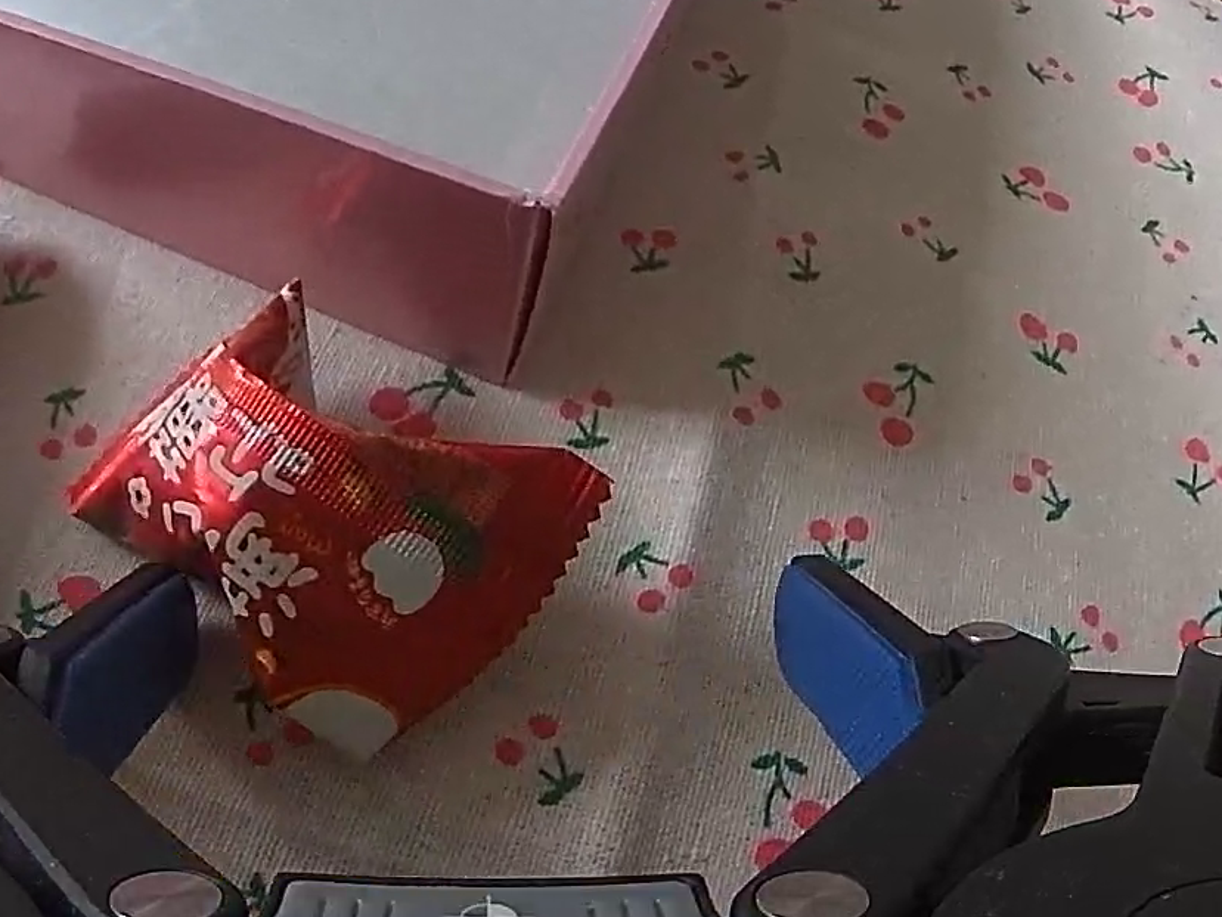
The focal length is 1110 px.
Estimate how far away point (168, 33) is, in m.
0.232
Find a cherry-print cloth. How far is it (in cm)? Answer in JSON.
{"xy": [1007, 254], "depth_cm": 21.4}
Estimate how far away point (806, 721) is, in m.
0.153
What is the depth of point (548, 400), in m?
0.184
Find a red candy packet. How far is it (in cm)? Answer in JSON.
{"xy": [343, 535], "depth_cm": 13.6}
